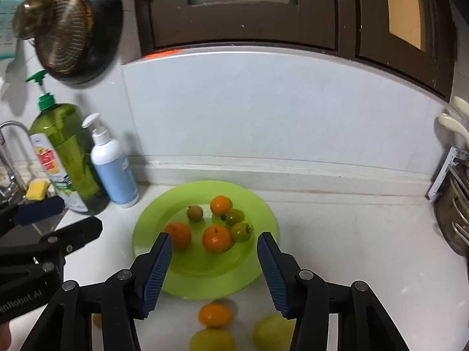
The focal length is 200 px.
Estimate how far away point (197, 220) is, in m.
0.318
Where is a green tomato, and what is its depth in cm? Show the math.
Pixel: (241, 231)
Opposite edges: (231, 232), (251, 232)
Size in pixels = 251 - 231 = 20 px
Physical size ≈ 2.9 cm
Depth = focal length · physical size / size in pixels = 200 · 2.9 / 20 = 29.0 cm
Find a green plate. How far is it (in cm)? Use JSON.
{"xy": [198, 274], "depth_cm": 25.1}
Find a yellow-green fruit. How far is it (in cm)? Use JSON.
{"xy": [211, 347], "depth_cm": 14.5}
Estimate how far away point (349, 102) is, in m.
0.252
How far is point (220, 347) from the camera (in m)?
0.145
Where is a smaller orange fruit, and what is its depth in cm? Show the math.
Pixel: (180, 233)
Opposite edges: (173, 222), (186, 247)
Size in pixels = √((186 - 173)² + (247 - 222)²) = 28 px
Physical size ≈ 4.1 cm
Depth = focal length · physical size / size in pixels = 200 · 4.1 / 28 = 29.3 cm
